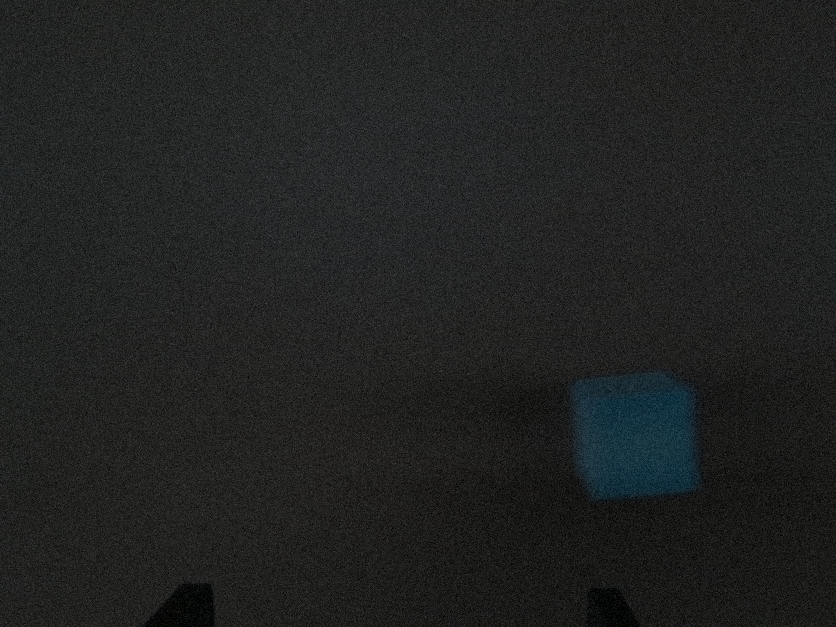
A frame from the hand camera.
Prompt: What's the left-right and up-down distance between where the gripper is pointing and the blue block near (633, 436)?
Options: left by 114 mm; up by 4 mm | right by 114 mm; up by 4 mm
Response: right by 114 mm; up by 4 mm

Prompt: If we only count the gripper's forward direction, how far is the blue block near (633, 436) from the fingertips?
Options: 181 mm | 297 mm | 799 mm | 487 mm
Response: 181 mm

